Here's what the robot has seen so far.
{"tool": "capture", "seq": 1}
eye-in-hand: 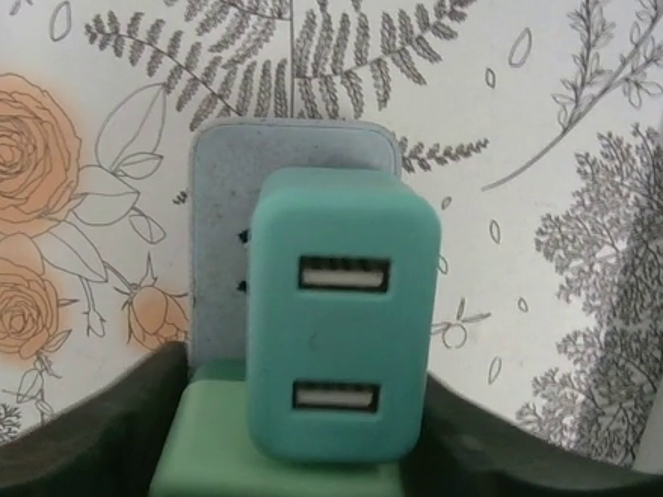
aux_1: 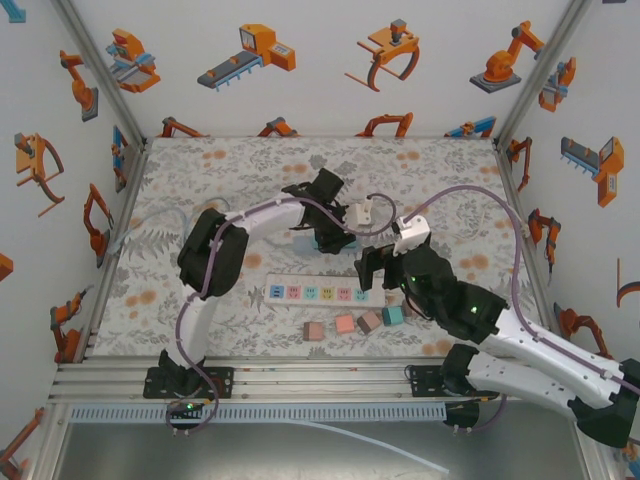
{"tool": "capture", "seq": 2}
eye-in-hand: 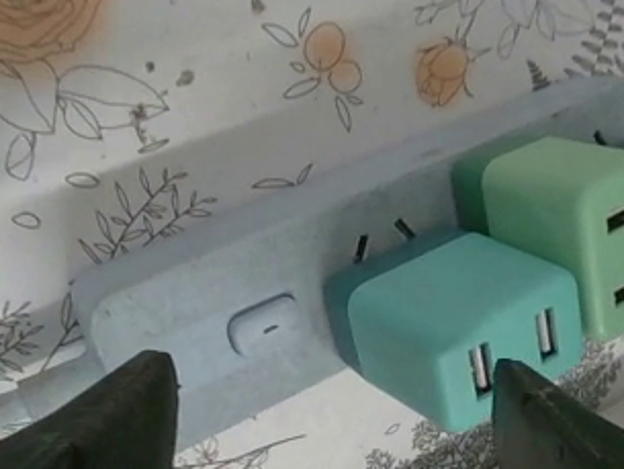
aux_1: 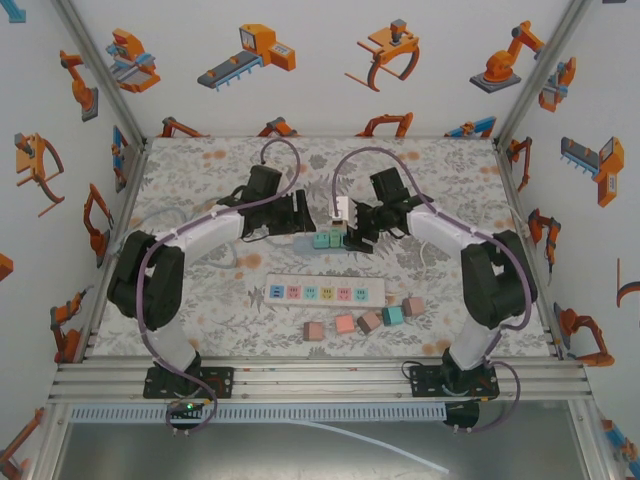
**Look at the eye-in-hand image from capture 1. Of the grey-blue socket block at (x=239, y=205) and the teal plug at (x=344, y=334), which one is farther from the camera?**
the grey-blue socket block

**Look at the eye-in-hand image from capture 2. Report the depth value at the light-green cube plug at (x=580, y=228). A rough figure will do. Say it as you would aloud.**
one hundred seventy-one millimetres

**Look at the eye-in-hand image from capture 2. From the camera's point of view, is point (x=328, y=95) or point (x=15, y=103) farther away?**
point (x=328, y=95)

